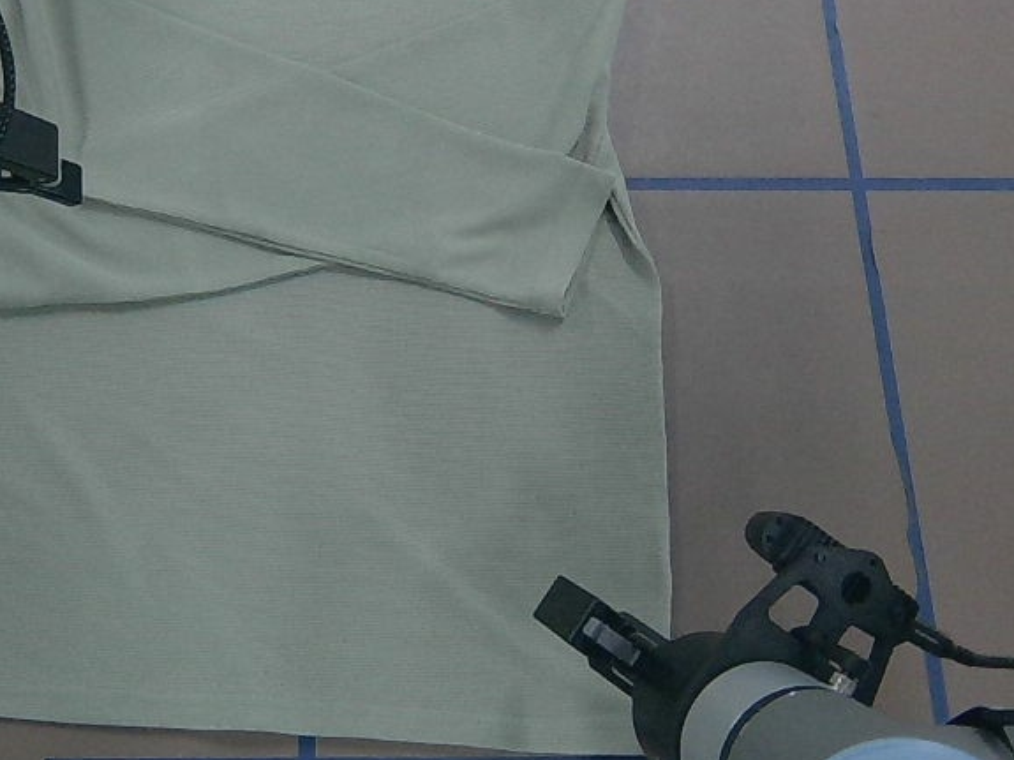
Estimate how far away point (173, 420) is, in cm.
82.9
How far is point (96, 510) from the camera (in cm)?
80.6
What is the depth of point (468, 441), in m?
0.828
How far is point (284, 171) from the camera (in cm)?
89.3
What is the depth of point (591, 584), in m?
0.795
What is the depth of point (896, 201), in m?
0.898
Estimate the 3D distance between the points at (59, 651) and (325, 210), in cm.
34.9
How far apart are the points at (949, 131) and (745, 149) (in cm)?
16.0
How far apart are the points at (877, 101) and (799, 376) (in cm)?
23.6
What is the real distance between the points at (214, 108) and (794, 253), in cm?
43.4
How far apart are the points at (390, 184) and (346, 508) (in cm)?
24.0
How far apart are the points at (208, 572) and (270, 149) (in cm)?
31.0
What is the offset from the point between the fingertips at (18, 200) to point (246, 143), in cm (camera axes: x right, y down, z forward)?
10.4, -6.6, 23.5
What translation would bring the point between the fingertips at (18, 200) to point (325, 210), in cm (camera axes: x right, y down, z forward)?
16.3, -1.6, 21.6
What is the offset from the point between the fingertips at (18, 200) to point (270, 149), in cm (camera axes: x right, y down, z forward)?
12.2, -6.3, 23.7
